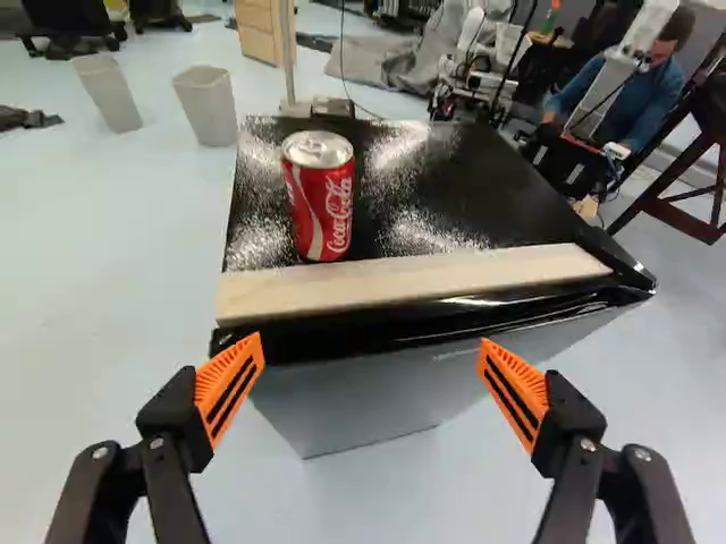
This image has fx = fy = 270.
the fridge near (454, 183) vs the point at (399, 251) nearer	point at (399, 251)
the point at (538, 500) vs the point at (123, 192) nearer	point at (538, 500)
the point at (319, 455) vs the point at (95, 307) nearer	point at (319, 455)
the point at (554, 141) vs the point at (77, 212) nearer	point at (554, 141)
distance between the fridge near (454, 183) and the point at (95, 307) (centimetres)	138
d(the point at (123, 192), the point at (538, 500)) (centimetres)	230
